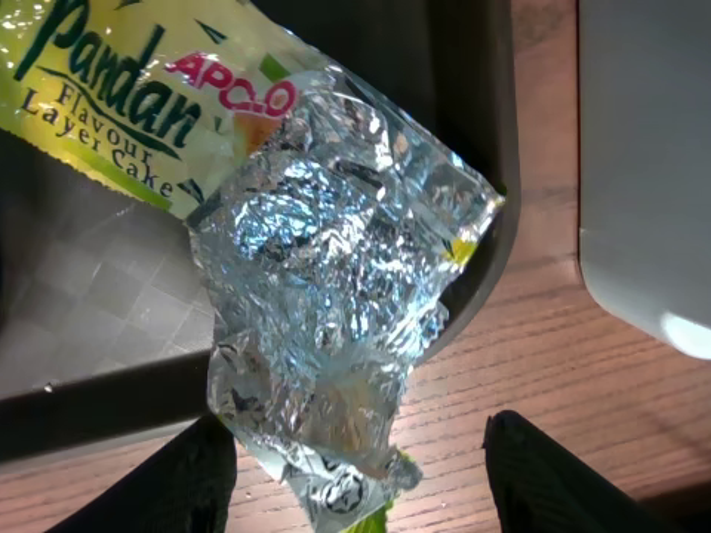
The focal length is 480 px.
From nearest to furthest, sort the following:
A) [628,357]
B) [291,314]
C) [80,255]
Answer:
[291,314] → [80,255] → [628,357]

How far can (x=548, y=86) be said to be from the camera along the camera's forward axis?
12.7 centimetres

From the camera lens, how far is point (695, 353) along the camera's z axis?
12.5 cm

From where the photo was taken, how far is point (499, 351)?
0.15 meters

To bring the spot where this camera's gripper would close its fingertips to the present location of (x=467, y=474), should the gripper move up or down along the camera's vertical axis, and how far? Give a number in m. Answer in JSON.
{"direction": "down", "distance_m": 0.040}

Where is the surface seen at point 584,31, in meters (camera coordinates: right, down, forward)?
(0.059, -0.060, 0.122)

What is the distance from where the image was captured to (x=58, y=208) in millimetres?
116

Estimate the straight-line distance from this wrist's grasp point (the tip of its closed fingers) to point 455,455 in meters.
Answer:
0.09

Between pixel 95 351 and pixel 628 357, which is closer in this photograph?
pixel 95 351

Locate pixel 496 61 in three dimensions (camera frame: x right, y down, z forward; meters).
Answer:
(0.033, -0.047, 0.111)

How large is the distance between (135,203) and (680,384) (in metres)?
0.19

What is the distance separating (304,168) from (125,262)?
6.0 cm

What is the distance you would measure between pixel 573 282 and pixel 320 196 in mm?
95

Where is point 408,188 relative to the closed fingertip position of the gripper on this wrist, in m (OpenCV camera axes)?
(0.012, -0.050, 0.004)

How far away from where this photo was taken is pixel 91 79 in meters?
0.10

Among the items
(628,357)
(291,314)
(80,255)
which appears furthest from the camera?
(628,357)

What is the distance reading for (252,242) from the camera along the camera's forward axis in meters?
0.09

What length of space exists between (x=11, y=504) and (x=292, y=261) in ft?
0.43

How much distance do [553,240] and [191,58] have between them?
10.9 cm

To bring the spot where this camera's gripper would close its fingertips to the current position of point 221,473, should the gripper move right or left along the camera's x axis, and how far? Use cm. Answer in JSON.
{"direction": "left", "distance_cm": 2.4}

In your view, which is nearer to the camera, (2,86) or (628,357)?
(2,86)

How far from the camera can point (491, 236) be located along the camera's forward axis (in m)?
0.12

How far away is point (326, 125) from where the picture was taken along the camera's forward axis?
0.317ft

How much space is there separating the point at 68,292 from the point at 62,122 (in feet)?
0.14

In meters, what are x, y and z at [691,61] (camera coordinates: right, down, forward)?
(0.067, -0.041, 0.095)

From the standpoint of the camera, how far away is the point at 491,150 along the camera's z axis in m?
0.12

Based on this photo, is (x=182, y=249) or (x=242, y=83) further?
(x=182, y=249)
